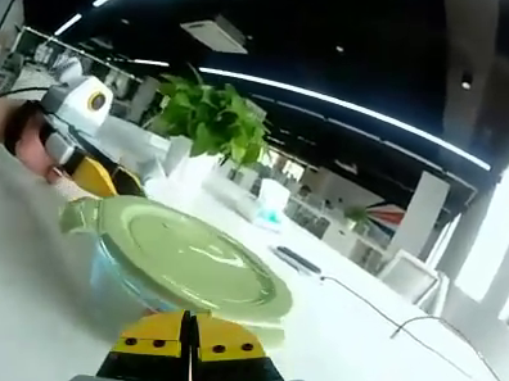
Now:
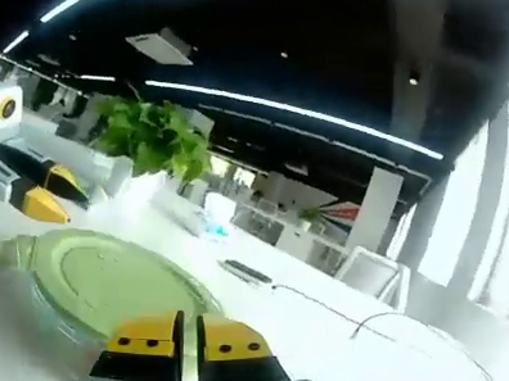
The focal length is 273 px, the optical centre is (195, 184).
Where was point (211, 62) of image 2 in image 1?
[265, 52]
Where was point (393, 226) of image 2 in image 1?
[436, 234]
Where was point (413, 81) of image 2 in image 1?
[465, 84]
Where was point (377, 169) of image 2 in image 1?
[425, 174]
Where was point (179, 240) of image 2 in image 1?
[233, 222]
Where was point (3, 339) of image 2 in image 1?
[52, 302]
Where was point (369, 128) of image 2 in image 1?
[420, 130]
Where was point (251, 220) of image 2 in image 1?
[298, 213]
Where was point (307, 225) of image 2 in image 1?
[352, 224]
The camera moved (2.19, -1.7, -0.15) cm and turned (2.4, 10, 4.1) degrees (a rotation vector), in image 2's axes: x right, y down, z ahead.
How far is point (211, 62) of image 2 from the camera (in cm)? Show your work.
Match in image 1: (265, 52)
Lens distortion: too large to triangulate
Depth by eye: about 400.1 cm
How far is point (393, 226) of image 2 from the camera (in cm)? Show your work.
Match in image 1: (436, 234)
Lens distortion: too large to triangulate
Depth by eye: about 450.1 cm
